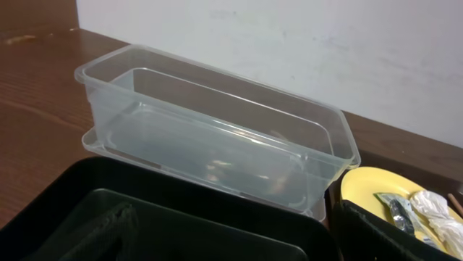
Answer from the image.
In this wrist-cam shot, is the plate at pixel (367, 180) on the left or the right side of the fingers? To line up with the plate, the gripper must shift right.
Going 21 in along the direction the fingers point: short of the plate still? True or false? False
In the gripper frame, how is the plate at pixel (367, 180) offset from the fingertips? Using the gripper's own axes, the move from the fingertips to the plate at pixel (367, 180) is 8.2 in to the right, 6.2 in down and 8.8 in forward.
